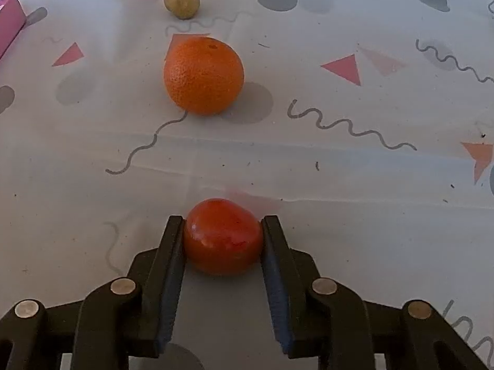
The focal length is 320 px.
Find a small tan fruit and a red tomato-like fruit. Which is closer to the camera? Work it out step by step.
Small tan fruit: pixel (181, 1), depth ~ 20.8 cm
Red tomato-like fruit: pixel (223, 243), depth ~ 10.1 cm
Depths: 10.1 < 20.8
Answer: red tomato-like fruit
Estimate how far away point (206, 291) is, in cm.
10.9
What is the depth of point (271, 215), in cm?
12.7
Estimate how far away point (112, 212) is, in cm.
13.1
